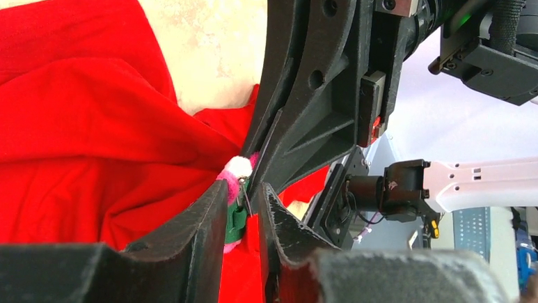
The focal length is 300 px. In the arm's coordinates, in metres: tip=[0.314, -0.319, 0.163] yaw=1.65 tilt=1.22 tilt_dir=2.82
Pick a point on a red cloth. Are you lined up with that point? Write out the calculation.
Red cloth: pixel (88, 159)
Spot straight below the gripper: (135, 190)
Offset right in the image ≈ -0.028 m
Offset up in the image ≈ 0.021 m
Image right, in the arm's axes = (cos(yaw), sin(yaw)) = (cos(1.65), sin(1.65)) = (-0.079, 0.997)
Image up, in the arm's axes = (-sin(yaw), cos(yaw)) = (-0.997, -0.079)
Move = offset right × image right + offset up × image up = -0.028 × (-0.079, 0.997) + 0.021 × (-0.997, -0.079) = (-0.019, -0.030) m
Target = tip + move = (0.314, -0.319) + (-0.019, -0.030) = (0.295, -0.349) m
Distance to move = √((-0.019)² + (-0.030)²) = 0.036 m
Lined up (within 0.02 m)? 0.036 ≥ 0.02, so no
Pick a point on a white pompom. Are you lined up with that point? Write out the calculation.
White pompom: pixel (238, 166)
Spot straight below the gripper: (135, 190)
Offset right in the image ≈ 0.006 m
Offset up in the image ≈ 0.011 m
Image right, in the arm's axes = (cos(yaw), sin(yaw)) = (cos(1.65), sin(1.65)) = (-0.079, 0.997)
Image up, in the arm's axes = (-sin(yaw), cos(yaw)) = (-0.997, -0.079)
Move = offset right × image right + offset up × image up = 0.006 × (-0.079, 0.997) + 0.011 × (-0.997, -0.079) = (-0.011, 0.005) m
Target = tip + move = (0.314, -0.319) + (-0.011, 0.005) = (0.303, -0.314) m
Distance to move = √((-0.011)² + 0.005²) = 0.012 m
Lined up (within 0.02 m)? 0.012 < 0.02, so yes
